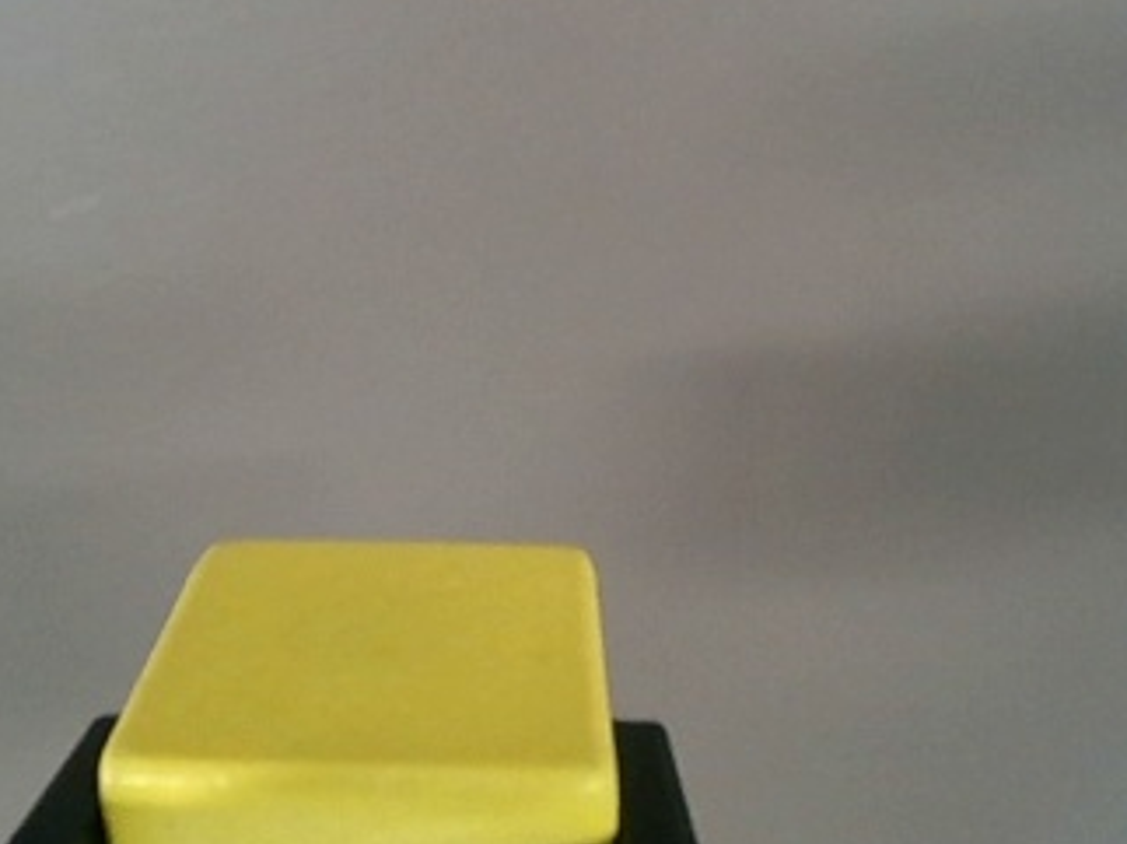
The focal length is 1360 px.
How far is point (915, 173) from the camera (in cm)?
31.0
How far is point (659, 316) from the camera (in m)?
0.32
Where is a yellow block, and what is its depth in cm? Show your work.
Position in the image: (362, 796)
Opposite edges: (110, 840), (610, 840)
Apparent span = 610 − 110 = 500 px
Physical span ≈ 4.8 cm
Distance from the camera = focal length × physical span ÷ apparent span = 1360 × 4.8 ÷ 500 = 13.1 cm
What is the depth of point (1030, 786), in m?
0.35
